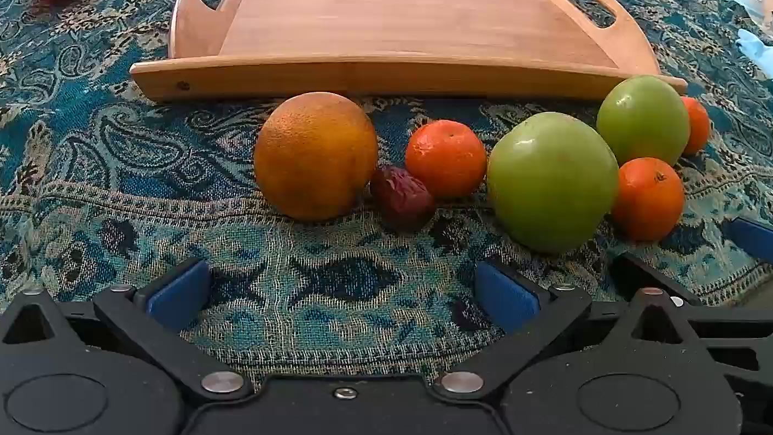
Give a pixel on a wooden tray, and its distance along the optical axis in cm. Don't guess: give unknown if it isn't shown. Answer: 391,12, 29.9 cm
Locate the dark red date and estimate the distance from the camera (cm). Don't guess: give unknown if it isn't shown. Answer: 402,198, 15.6 cm
